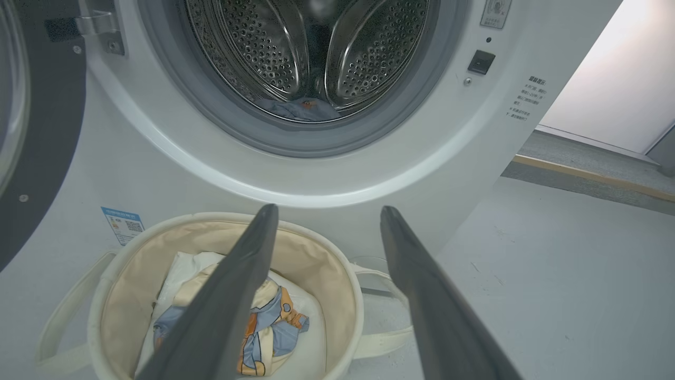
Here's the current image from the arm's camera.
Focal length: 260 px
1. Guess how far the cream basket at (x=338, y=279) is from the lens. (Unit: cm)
37.8
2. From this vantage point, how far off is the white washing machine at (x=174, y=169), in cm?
36.6
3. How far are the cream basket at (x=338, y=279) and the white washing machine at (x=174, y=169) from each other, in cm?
28.1
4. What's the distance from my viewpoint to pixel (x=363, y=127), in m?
0.334
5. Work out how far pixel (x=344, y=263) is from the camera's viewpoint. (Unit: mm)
371
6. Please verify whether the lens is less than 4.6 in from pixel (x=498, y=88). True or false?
False.
